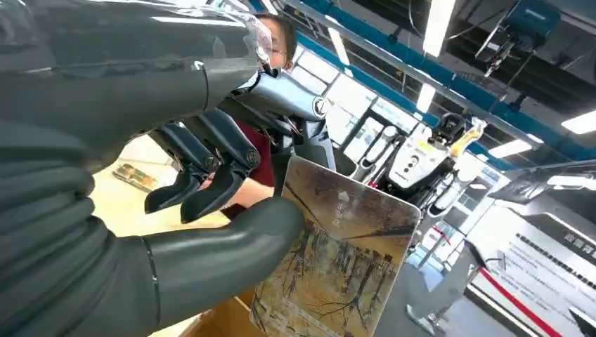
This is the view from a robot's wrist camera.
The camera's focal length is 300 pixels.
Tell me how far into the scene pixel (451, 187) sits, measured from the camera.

173.4 centimetres.

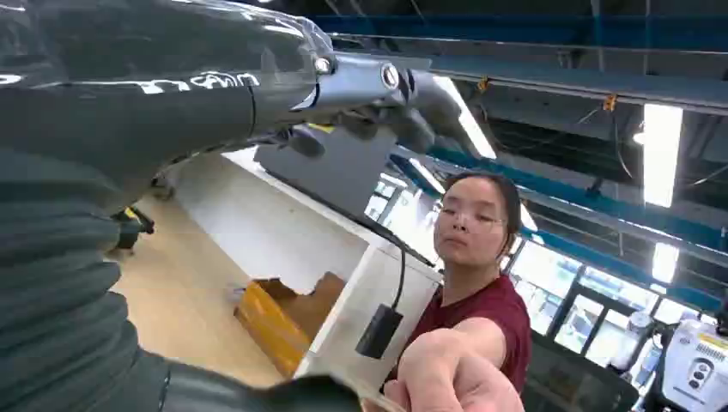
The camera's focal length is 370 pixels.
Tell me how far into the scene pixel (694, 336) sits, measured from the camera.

146.0 centimetres.

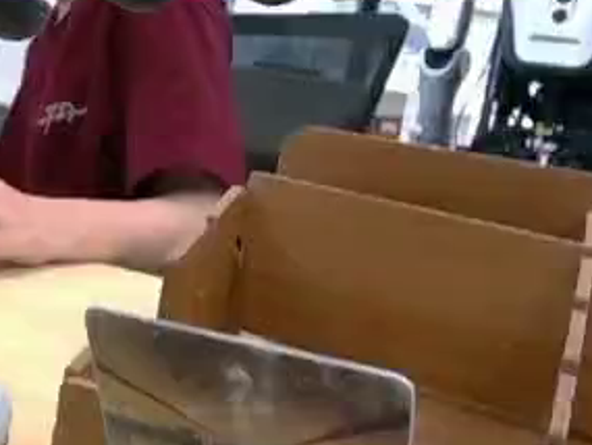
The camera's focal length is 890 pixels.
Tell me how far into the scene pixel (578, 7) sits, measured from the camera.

184.5 centimetres.

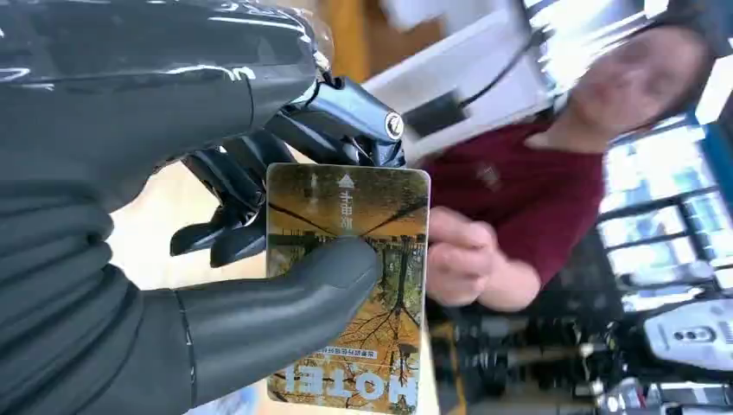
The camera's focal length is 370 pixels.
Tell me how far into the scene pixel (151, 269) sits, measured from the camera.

26.3 centimetres.

